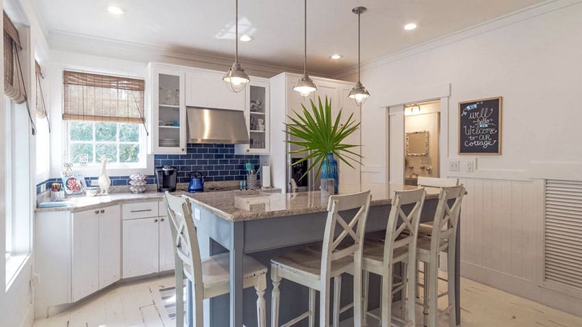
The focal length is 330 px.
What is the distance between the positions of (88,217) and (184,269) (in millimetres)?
1723

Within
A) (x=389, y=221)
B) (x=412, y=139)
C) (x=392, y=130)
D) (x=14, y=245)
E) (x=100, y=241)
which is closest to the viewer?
(x=389, y=221)

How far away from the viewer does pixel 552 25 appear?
2.88m

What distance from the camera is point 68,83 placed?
11.9ft

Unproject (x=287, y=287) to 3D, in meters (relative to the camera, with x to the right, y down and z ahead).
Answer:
(-0.03, 0.88, 2.31)

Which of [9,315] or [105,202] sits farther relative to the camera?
[105,202]

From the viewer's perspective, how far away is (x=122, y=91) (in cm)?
390

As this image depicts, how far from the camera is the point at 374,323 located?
8.60 ft

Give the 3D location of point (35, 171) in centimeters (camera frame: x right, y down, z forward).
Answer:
(-224, 7, 288)

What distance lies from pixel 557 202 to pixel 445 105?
4.76 feet

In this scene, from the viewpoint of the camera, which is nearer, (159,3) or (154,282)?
(159,3)

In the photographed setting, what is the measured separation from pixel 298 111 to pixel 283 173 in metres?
0.85

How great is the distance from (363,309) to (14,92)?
2.80 meters

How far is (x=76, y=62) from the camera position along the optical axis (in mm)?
3641

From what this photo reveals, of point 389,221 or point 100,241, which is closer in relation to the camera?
point 389,221

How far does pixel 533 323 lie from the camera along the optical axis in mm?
2639

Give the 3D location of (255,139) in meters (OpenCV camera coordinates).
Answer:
(-0.48, -0.32, 4.50)

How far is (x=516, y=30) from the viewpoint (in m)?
3.12

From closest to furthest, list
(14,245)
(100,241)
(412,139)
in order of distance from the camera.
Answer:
(14,245), (100,241), (412,139)

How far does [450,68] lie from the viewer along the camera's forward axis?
368cm

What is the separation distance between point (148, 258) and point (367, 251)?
2.50 meters

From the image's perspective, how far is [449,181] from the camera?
282 centimetres

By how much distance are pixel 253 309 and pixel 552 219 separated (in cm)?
270
